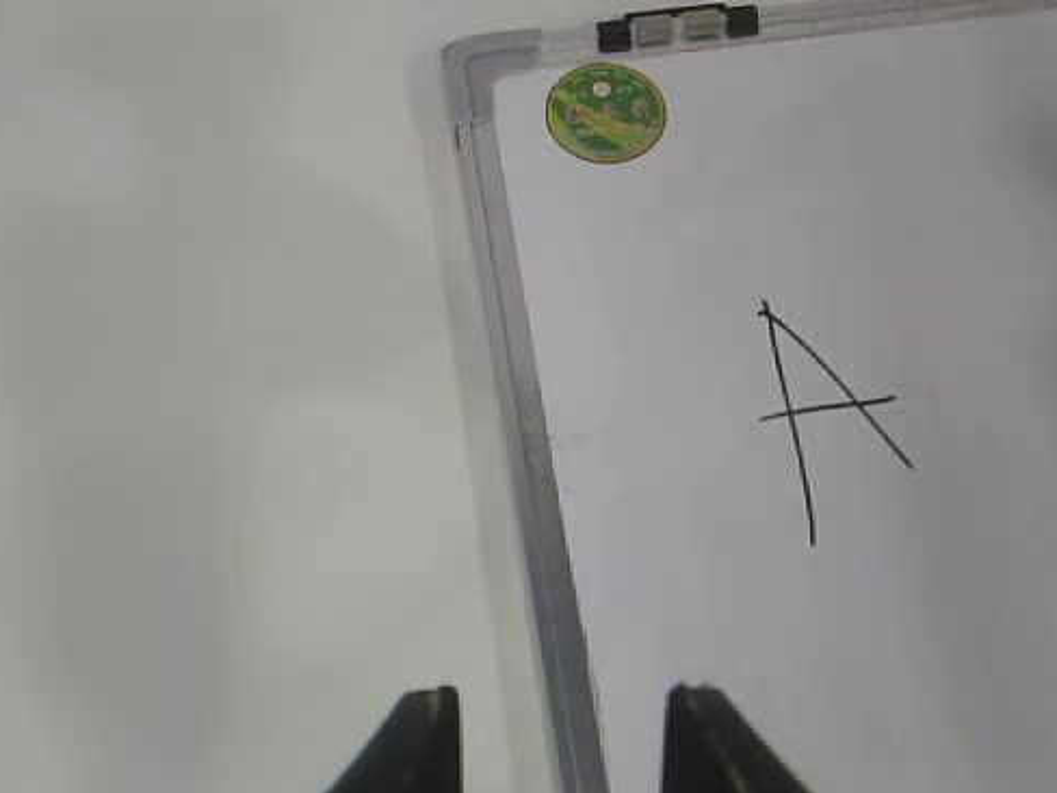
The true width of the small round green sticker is 0.054 m.
